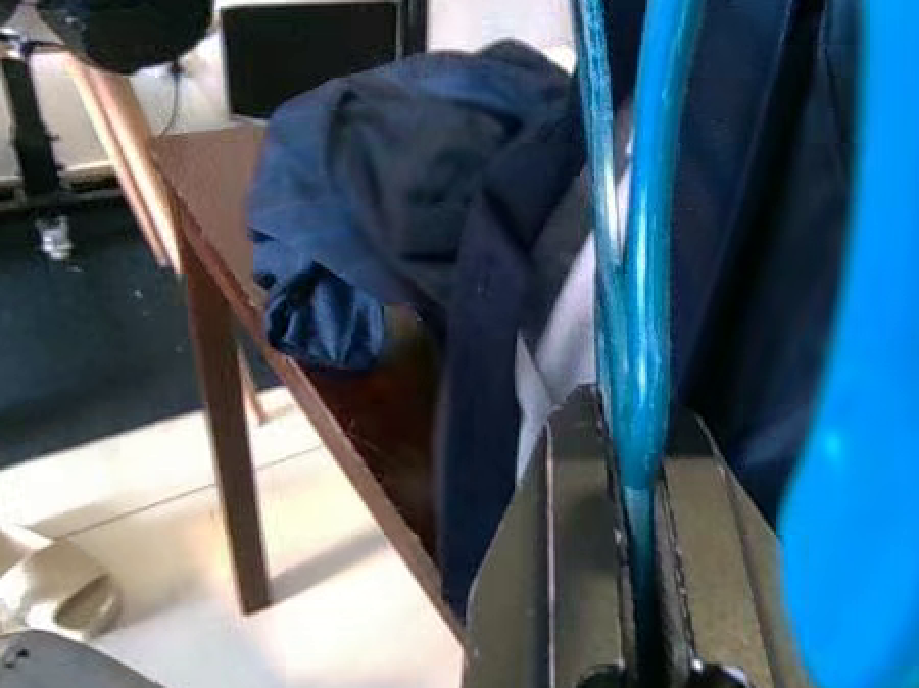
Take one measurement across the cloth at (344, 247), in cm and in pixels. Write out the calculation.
True span ≈ 19.1 cm
Edges: (288, 354), (449, 53)
Apparent span = √((449 − 288)² + (354 − 53)²) = 341 px
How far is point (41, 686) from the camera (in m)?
0.353
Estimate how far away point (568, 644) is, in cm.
6.5
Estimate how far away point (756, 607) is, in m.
0.068
